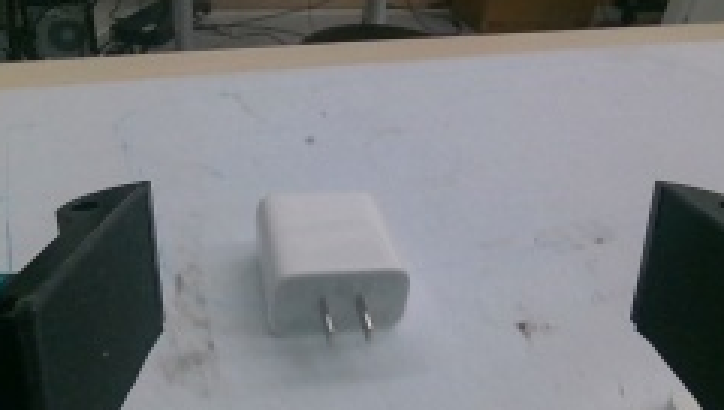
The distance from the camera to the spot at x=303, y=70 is 42.3 centimetres.
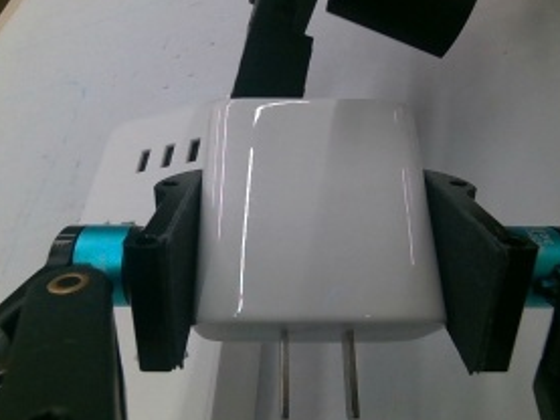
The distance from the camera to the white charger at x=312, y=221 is 7.8 centimetres.
